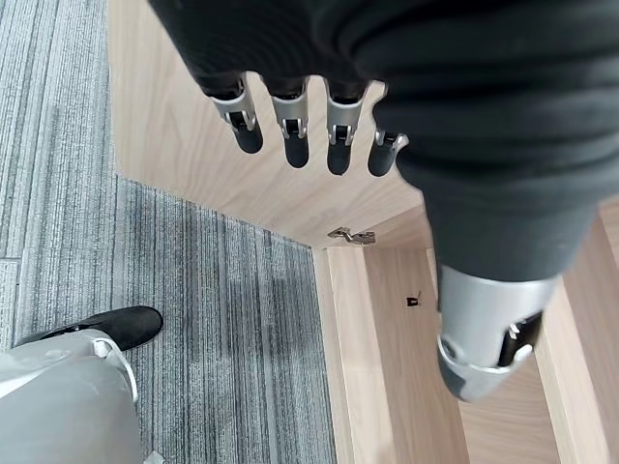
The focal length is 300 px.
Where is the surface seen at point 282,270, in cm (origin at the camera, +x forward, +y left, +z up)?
(67.7, 7.8, -5.1)

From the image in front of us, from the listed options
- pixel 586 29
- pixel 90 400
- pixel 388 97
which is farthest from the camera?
pixel 90 400

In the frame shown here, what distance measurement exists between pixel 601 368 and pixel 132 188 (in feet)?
2.42

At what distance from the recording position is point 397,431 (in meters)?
0.64

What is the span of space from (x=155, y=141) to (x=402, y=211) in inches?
14.73

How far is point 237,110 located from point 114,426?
206 mm

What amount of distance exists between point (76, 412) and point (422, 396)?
0.69 meters

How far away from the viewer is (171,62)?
0.30m

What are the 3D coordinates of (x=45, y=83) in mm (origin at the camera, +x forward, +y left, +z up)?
(532, 477, 286)

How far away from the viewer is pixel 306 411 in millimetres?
626

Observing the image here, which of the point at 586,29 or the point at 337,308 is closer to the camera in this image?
the point at 586,29

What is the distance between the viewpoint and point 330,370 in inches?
25.74

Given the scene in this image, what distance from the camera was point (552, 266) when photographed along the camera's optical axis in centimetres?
7.0

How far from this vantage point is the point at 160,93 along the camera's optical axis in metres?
0.34

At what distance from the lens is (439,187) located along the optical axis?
71 millimetres

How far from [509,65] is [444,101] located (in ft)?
0.04

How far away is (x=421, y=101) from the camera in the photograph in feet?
0.21

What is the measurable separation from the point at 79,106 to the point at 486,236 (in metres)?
0.71

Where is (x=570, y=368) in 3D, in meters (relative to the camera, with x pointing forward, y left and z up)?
(0.326, -0.268, -0.130)

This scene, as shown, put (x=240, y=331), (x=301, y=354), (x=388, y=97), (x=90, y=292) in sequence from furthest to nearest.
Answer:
(x=301, y=354)
(x=240, y=331)
(x=90, y=292)
(x=388, y=97)

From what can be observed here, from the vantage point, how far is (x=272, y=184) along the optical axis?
18.53 inches

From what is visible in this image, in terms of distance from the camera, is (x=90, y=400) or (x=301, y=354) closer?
(x=90, y=400)

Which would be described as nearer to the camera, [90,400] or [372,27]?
[372,27]
